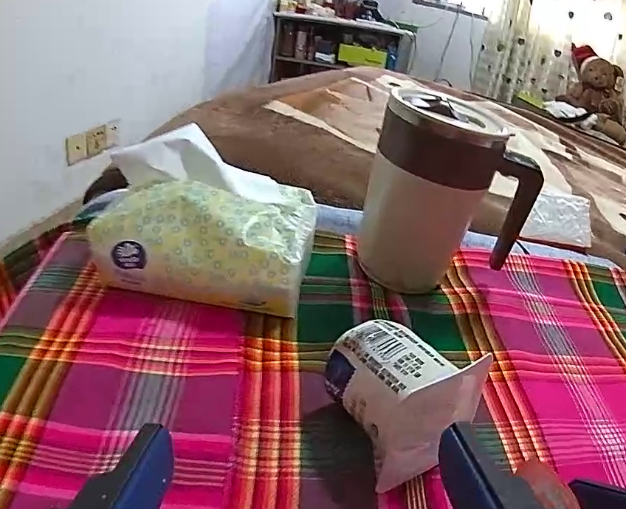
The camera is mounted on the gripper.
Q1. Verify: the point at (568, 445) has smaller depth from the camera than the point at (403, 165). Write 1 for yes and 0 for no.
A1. 1

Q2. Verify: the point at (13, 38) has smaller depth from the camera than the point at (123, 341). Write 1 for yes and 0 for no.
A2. 0

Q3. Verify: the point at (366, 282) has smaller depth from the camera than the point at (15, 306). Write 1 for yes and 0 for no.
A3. 0

